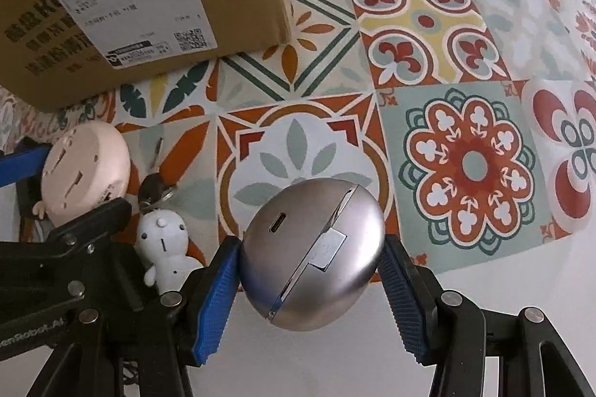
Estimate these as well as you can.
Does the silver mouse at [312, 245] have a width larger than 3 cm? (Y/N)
Y
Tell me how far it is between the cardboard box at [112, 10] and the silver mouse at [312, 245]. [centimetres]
Approximately 14.9 cm
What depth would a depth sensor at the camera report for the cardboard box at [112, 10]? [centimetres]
Approximately 11.2 cm
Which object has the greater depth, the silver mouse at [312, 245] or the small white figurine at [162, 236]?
The small white figurine
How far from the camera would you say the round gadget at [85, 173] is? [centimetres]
Approximately 12.9 cm
